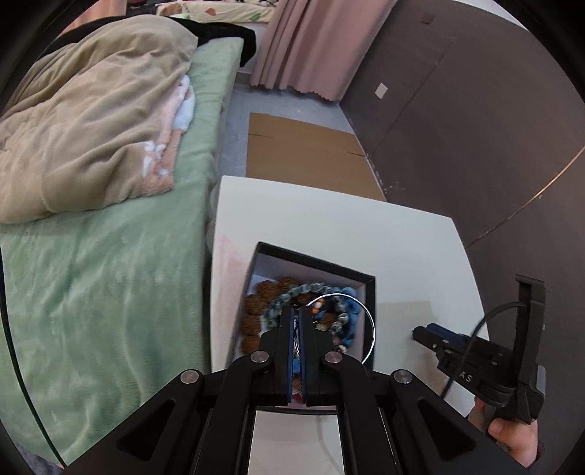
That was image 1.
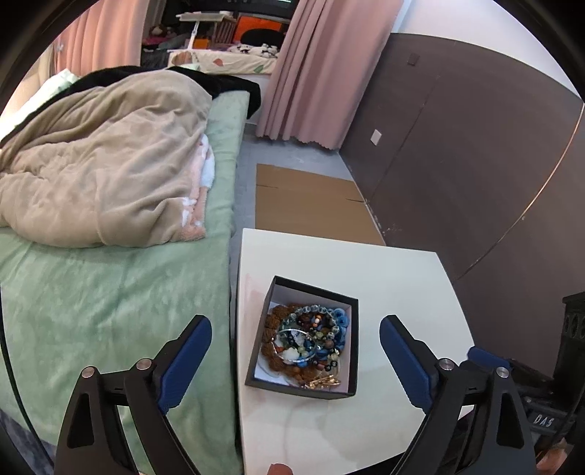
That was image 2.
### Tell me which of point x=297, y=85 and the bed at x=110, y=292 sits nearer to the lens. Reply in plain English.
Going with the bed at x=110, y=292.

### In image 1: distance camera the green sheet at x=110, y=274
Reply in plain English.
Somewhere near 0.166m.

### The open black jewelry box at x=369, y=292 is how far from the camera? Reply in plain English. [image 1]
It's about 0.182m away.

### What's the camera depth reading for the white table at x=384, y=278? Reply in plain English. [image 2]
It's roughly 0.375m from the lens.

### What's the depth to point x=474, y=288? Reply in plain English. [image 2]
The camera is 0.618m from point x=474, y=288.

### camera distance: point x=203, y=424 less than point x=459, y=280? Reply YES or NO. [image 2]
YES

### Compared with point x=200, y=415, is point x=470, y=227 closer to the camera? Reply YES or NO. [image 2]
NO

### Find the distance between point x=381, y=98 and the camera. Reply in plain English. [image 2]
1.163m.

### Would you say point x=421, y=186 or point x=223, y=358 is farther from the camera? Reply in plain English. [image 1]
Probably point x=421, y=186.

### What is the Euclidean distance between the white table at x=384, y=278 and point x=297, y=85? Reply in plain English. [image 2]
That's roughly 1.443m.

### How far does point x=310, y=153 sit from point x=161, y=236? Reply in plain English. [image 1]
1.006m or so.

